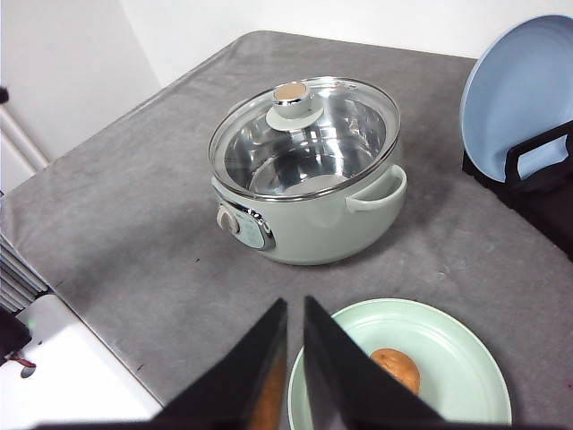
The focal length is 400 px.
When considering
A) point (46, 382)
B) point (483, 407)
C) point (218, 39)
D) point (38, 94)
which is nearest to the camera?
point (483, 407)

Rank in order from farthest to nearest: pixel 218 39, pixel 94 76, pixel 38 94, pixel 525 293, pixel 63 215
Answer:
pixel 94 76, pixel 38 94, pixel 218 39, pixel 63 215, pixel 525 293

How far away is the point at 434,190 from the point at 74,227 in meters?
0.584

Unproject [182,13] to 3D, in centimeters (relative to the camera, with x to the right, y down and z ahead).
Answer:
(-35.6, -63.5, 129.2)

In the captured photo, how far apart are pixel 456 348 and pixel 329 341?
1.228 feet

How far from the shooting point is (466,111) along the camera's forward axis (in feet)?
1.587

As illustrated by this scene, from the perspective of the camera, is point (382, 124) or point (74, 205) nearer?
point (382, 124)

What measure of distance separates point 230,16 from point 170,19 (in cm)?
31.6

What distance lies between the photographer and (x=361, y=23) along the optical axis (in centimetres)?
90.1

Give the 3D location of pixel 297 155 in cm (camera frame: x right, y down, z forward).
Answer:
(0.5, -8.4, 58.3)

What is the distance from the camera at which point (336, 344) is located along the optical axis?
0.085 meters

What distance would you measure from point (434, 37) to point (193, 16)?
0.789 metres

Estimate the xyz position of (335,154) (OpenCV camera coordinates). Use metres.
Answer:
(0.060, -0.087, 0.591)

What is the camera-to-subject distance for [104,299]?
0.565m

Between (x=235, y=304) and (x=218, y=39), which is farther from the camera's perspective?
(x=218, y=39)

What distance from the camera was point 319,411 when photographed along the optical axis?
8.5 cm

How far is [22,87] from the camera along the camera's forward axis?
1.339 meters

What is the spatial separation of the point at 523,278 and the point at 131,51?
5.157ft

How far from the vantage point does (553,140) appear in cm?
50.4

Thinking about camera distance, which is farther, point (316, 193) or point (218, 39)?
point (218, 39)

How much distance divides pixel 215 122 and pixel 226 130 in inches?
12.36

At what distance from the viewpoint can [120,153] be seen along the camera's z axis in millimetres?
820

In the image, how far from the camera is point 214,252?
0.581 m
